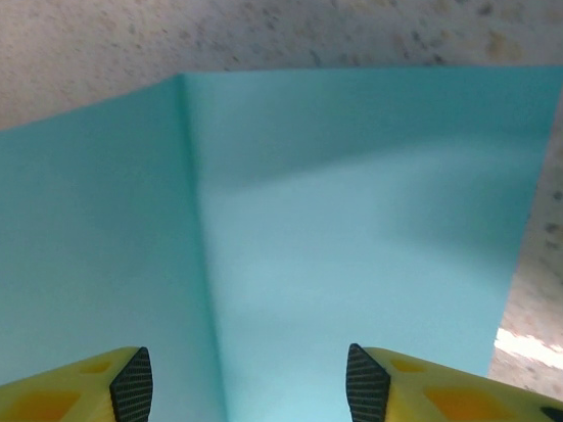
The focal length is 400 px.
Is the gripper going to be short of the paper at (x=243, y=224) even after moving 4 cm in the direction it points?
yes

